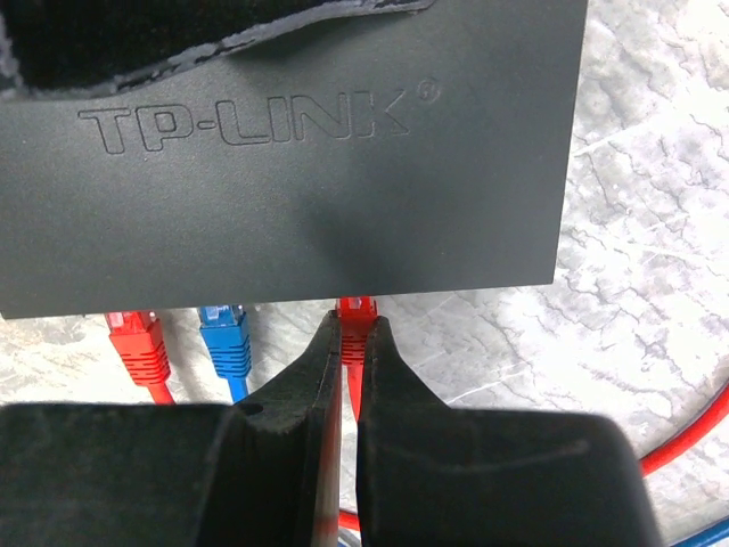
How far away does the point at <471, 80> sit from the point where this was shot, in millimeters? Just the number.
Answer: 96
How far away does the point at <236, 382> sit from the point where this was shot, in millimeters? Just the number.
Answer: 151
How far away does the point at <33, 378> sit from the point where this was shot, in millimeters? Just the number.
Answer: 167
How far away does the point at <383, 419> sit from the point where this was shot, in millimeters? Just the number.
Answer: 34
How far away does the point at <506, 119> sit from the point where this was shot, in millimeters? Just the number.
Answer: 101
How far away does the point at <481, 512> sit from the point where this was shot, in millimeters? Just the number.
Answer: 29
